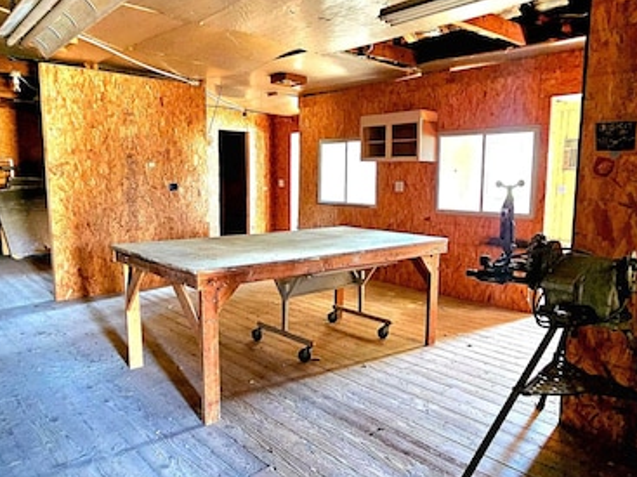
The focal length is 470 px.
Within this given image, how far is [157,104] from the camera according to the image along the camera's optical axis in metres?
6.04

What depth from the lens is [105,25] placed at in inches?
168

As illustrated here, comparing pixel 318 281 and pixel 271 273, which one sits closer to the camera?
pixel 271 273

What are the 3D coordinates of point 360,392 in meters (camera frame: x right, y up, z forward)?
(0.29, -1.00, 3.01)

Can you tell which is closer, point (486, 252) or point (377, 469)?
point (377, 469)

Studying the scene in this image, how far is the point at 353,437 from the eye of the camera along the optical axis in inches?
97.4

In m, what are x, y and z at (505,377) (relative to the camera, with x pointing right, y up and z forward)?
(1.33, -0.97, 3.12)

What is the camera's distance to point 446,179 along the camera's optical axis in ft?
18.6

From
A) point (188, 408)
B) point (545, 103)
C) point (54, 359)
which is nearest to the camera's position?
point (188, 408)

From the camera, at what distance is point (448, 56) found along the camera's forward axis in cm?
499

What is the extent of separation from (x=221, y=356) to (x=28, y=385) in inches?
47.1

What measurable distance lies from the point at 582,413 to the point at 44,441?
283cm

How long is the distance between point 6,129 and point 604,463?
1017 cm

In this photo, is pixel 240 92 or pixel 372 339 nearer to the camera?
pixel 372 339

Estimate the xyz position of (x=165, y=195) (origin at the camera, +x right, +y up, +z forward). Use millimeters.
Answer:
(-1804, 520, 6201)

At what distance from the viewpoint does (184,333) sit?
14.2 ft

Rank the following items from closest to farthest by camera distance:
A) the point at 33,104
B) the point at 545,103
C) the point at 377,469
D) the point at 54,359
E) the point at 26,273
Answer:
the point at 377,469, the point at 54,359, the point at 545,103, the point at 26,273, the point at 33,104

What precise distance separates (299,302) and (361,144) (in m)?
2.39

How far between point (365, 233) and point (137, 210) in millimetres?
3008

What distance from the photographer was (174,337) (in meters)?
4.25

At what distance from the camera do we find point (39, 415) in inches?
116

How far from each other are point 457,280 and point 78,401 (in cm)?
402

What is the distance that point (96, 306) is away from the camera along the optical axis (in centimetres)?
536
